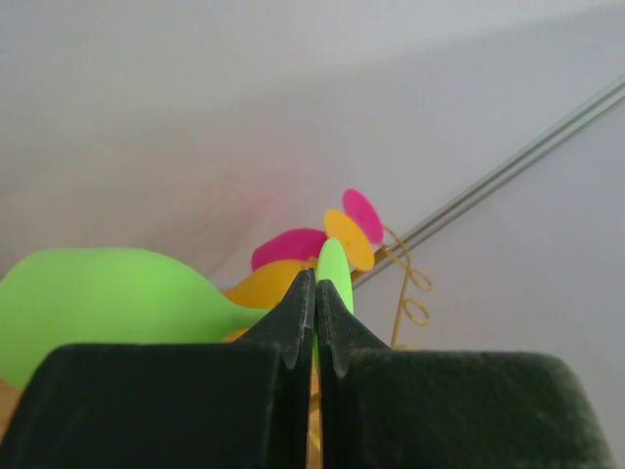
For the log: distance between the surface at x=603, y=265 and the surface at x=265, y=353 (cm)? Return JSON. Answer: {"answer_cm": 76.0}
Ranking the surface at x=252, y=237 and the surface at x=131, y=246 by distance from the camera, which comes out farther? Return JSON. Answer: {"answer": "surface at x=252, y=237"}
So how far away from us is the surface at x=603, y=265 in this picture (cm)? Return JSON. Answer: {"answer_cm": 62.6}
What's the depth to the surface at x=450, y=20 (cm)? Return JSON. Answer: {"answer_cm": 40.5}
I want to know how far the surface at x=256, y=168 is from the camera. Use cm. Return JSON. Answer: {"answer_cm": 48.1}
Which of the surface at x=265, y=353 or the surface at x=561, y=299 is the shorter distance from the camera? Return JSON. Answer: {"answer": "surface at x=265, y=353"}
